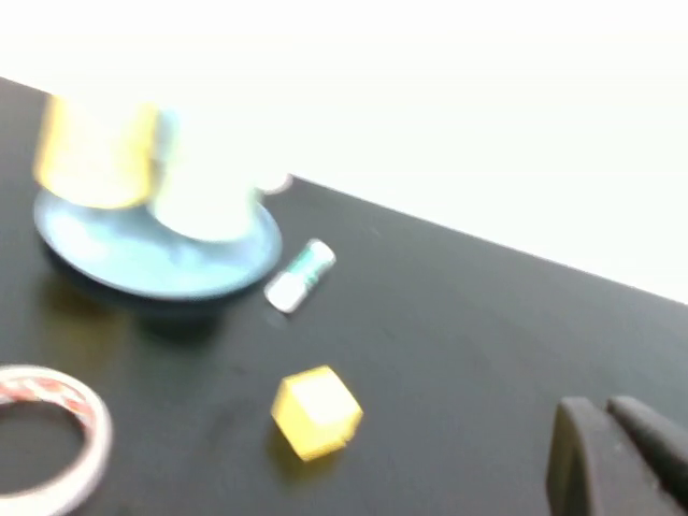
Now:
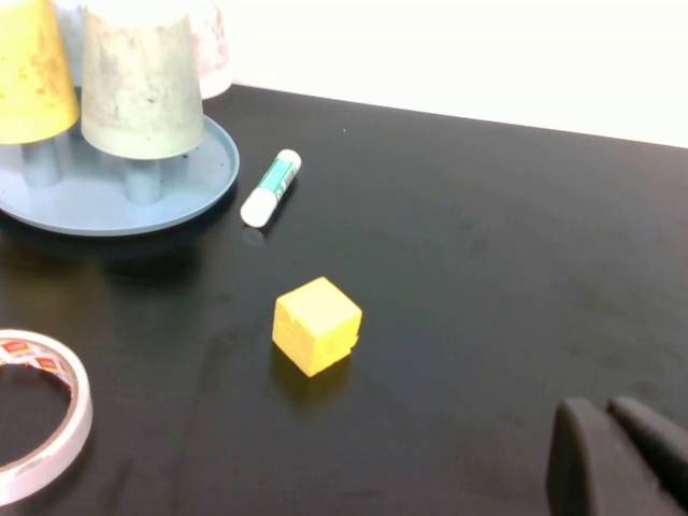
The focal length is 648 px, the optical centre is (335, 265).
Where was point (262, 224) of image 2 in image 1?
[289, 309]
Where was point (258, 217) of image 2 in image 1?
[284, 302]
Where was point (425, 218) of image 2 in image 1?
[435, 328]
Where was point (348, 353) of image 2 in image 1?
[343, 445]
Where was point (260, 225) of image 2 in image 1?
[286, 310]
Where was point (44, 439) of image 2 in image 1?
[57, 472]
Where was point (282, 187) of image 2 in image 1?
[313, 280]
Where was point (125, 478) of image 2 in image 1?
out of view
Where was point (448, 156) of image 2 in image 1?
[468, 273]
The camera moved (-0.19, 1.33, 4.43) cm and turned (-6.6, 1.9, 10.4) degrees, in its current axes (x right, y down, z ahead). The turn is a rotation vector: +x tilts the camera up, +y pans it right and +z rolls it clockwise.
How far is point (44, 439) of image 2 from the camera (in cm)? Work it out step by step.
Same point in image 1: (57, 472)
Lens distortion: small
Without the rotation = (57, 472) rotated by (6.6, -1.9, -10.4) degrees = (76, 442)
Disparity in x = 76 − 44 = 32 px
Pixels from centre = 76 − 335 = -259 px
Depth = (focal length × move right − pixels from centre × move ahead) / disparity = (648 × (-0.19) − (-259) × 4.43) / 32 = (-123.12 − (-1147.37)) / 32 = 1024.25 / 32 = 32.0 cm
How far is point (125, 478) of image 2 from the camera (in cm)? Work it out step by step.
Same point in image 1: out of view, so can't triangulate
Depth ≈ 32.2 cm
